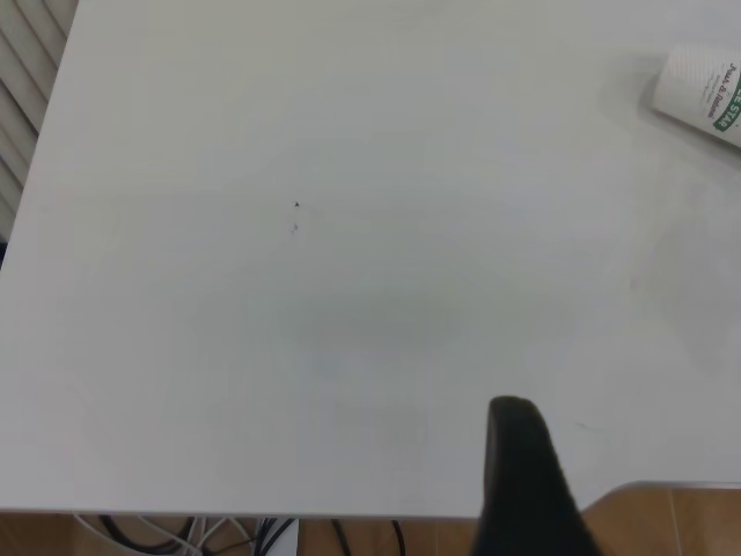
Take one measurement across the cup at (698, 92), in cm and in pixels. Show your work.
Actual size ≈ 6.1 cm
Edges: (695, 128), (704, 46)
Size in pixels = √((704 − 695)² + (128 − 46)²) = 82 px
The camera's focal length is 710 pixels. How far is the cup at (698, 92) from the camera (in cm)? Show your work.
Depth = focal length × actual size ÷ size in pixels = 710 × 6.1 ÷ 82 = 52.8 cm
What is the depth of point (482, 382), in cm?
49.5
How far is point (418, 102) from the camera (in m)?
0.603
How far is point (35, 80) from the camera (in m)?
0.707
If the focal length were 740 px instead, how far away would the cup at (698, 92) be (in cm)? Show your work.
Depth = focal length × actual size ÷ size in pixels = 740 × 6.1 ÷ 82 = 55.0 cm
